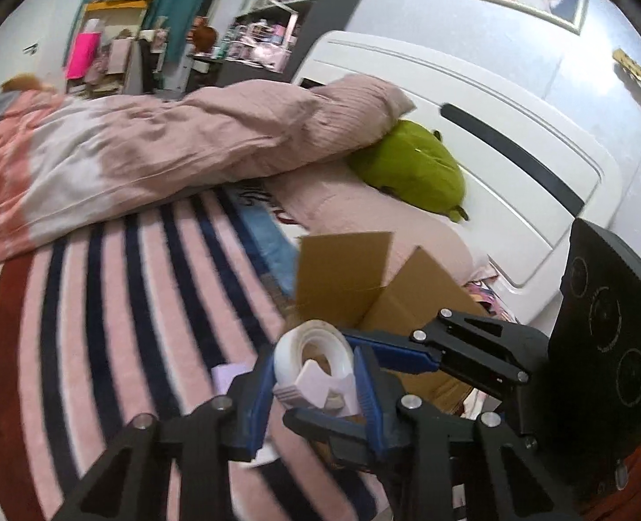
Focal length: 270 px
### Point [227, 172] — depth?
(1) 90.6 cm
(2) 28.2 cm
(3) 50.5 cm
3

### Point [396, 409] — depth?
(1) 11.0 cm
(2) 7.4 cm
2

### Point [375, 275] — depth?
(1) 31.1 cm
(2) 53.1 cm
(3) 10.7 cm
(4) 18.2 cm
1

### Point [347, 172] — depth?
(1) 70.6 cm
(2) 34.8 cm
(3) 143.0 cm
1

